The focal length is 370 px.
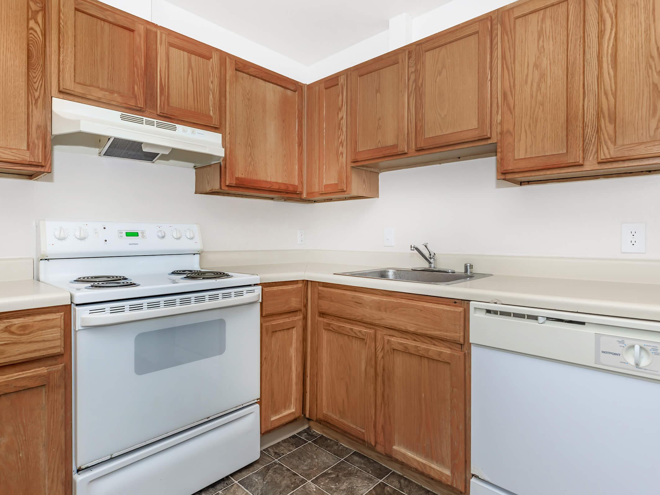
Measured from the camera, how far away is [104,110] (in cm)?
157

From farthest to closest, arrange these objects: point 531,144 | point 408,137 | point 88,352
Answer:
point 408,137 → point 531,144 → point 88,352

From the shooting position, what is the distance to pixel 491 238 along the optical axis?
198 cm

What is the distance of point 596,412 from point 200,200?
6.92 ft

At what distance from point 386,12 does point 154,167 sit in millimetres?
1644

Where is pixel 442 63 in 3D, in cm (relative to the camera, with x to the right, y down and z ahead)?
(55, -91, 185)

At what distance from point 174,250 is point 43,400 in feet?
3.07

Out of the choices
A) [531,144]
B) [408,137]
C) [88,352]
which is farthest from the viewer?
[408,137]

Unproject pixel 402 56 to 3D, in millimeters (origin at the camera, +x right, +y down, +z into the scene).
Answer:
(384, -1019, 1993)

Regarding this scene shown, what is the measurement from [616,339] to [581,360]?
12 cm

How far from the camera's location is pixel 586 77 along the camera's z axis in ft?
4.81

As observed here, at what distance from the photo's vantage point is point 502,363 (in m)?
1.37

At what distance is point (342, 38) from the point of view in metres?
2.54

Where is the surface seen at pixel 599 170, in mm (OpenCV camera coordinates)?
(1051, -303, 1476)

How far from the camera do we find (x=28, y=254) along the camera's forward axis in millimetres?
1651

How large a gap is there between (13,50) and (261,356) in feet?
5.39

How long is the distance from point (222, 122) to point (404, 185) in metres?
1.14

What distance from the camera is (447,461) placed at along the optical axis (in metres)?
1.52

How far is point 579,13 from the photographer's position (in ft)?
4.85

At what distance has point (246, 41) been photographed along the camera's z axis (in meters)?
2.54

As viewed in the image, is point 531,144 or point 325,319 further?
point 325,319

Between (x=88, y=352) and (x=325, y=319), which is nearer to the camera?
(x=88, y=352)
